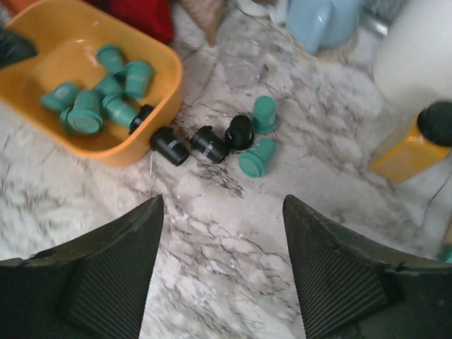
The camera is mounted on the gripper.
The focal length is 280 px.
is the gripper right of the blue mug
A) Yes
B) No

B

From the fingertips, how far forward (along the gripper axis) is the blue mug?
A) 96.4 centimetres
B) 26.1 centimetres
C) 50.2 centimetres
D) 13.6 centimetres

B

